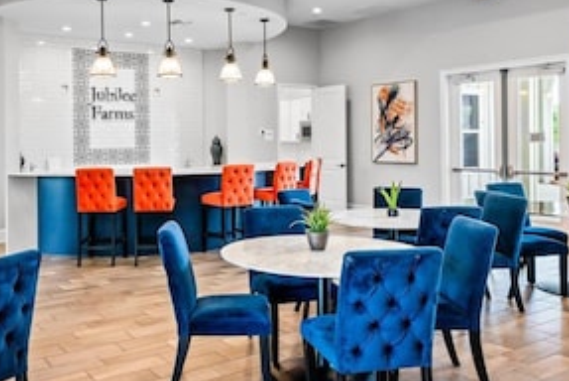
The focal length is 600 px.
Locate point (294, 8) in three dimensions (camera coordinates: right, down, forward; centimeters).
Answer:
(12, -261, 853)

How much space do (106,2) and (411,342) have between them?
5466mm

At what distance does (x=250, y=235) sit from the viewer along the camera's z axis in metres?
4.04

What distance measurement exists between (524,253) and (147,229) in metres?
3.79

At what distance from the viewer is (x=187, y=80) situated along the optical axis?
31.9 ft

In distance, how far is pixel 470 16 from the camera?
790 cm

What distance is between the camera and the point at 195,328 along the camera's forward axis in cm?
300

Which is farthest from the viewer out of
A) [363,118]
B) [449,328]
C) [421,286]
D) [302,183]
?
[363,118]

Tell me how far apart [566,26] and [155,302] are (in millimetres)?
5403

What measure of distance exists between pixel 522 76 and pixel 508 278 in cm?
280

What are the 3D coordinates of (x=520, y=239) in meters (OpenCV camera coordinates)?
(1.67, 0.33, 4.63)

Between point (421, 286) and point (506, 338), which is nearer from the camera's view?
point (421, 286)

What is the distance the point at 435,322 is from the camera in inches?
118

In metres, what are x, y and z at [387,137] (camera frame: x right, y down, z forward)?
(1.48, -0.80, 9.13)

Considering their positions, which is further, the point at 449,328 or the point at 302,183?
the point at 302,183

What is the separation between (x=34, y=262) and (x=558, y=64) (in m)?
6.51

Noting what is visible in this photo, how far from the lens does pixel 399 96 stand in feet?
29.1

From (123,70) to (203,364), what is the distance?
21.4 ft

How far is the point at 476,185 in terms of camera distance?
835cm

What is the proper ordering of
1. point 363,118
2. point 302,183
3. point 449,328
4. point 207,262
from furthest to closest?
point 363,118
point 302,183
point 207,262
point 449,328

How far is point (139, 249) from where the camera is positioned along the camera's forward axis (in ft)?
22.1

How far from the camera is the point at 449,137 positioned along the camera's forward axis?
837 cm
